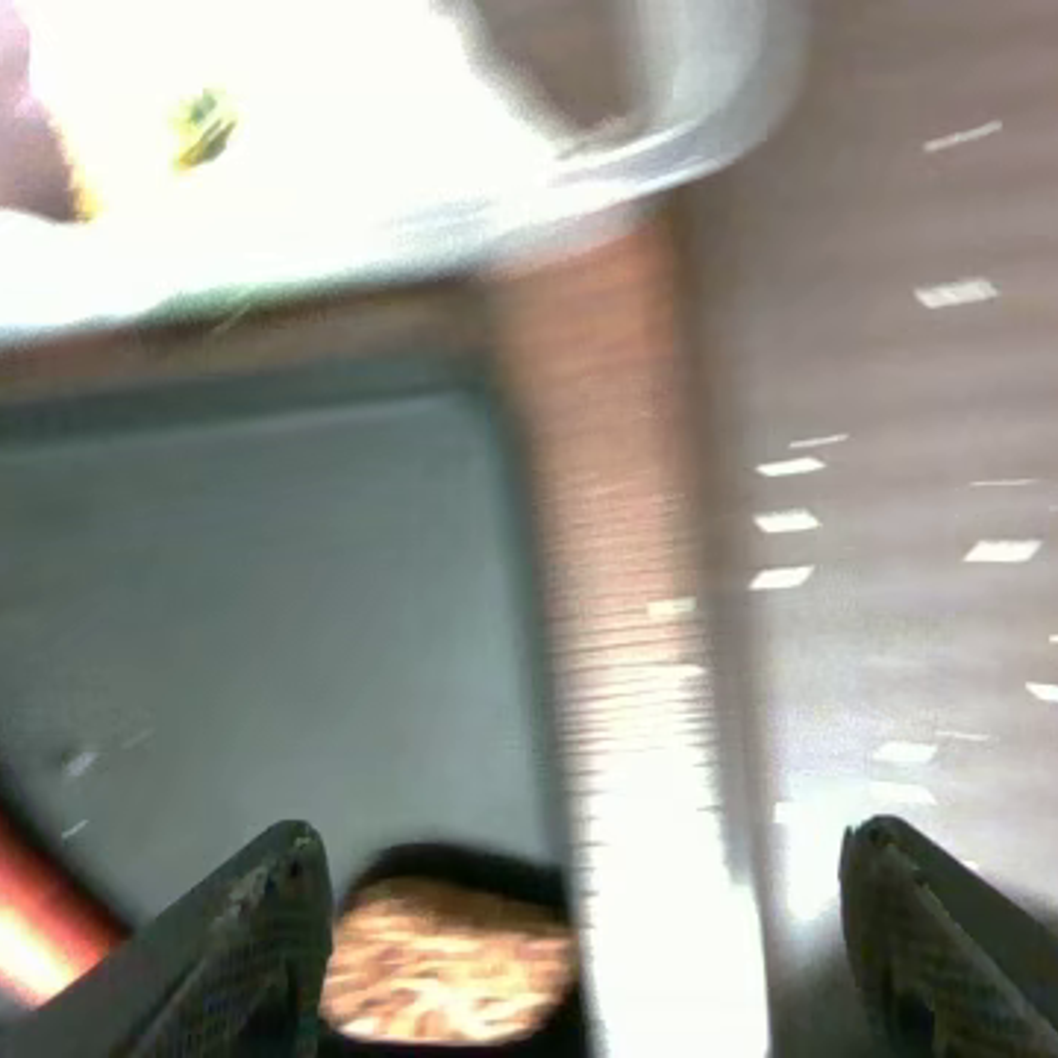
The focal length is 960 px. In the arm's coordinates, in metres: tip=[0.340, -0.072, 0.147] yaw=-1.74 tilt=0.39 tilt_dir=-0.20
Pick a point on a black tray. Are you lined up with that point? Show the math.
Black tray: pixel (80, 589)
Where the gripper would land: (572, 619)
Error right in the picture ≈ -0.128 m
Error up in the picture ≈ 0.006 m
Picture right, in the arm's axes = (cos(yaw), sin(yaw)) = (cos(-1.74), sin(-1.74)) = (-0.168, -0.986)
Picture up, in the arm's axes = (-sin(yaw), cos(yaw)) = (0.986, -0.168)
Move = error right × picture right + error up × picture up = -0.128 × (-0.168, -0.986) + 0.006 × (0.986, -0.168) = (0.027, 0.125) m
Goal = tip + move = (0.340, -0.072) + (0.027, 0.125) = (0.367, 0.053) m
Distance to move = √(0.027² + 0.125²) = 0.128 m
Lined up (within 0.02 m)? 0.128 ≥ 0.02, so no
